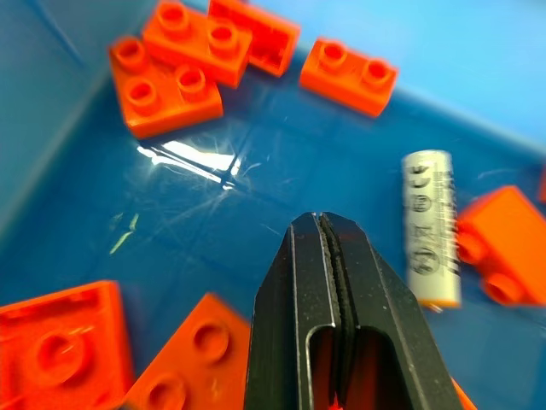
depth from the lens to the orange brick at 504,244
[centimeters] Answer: Estimated at 10.4 cm.
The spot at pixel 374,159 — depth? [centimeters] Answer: 12.8 cm or so.
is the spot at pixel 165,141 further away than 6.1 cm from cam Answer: Yes
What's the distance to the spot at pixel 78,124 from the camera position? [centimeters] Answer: Depth: 12.0 cm.
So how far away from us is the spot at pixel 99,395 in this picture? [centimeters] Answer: 8.5 cm, roughly.
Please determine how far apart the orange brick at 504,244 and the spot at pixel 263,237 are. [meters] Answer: My estimate is 0.076 m.
